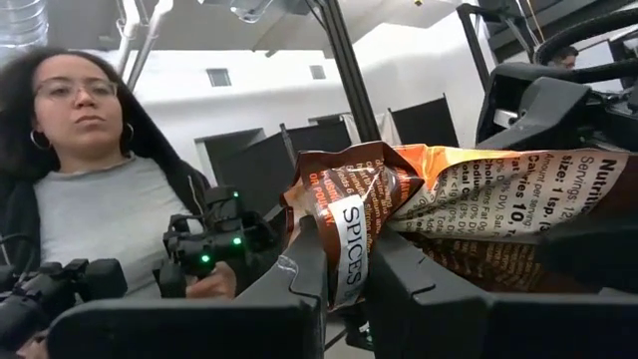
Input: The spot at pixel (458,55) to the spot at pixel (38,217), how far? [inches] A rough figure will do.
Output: 182 inches
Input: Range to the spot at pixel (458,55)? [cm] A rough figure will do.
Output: 421 centimeters
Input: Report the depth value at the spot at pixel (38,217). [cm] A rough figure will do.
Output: 62 centimeters
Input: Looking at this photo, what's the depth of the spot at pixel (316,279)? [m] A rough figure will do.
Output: 0.07 meters
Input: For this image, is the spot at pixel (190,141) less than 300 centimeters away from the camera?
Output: no
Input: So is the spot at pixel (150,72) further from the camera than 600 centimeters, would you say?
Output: no
